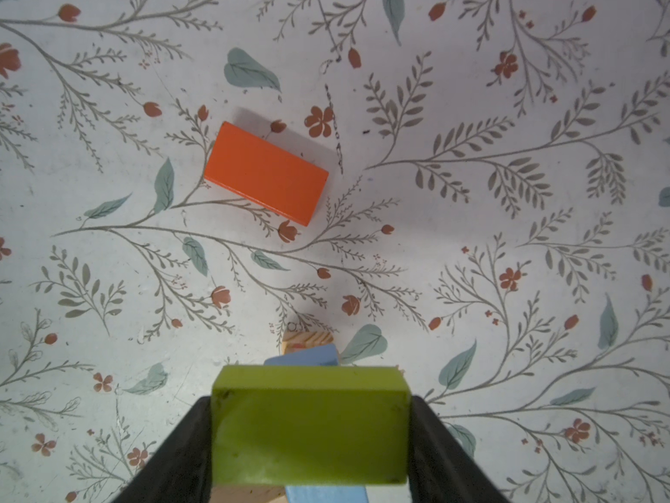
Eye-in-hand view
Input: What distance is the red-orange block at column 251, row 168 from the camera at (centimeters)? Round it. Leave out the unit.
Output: 15
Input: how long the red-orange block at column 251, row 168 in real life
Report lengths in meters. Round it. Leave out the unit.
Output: 0.06
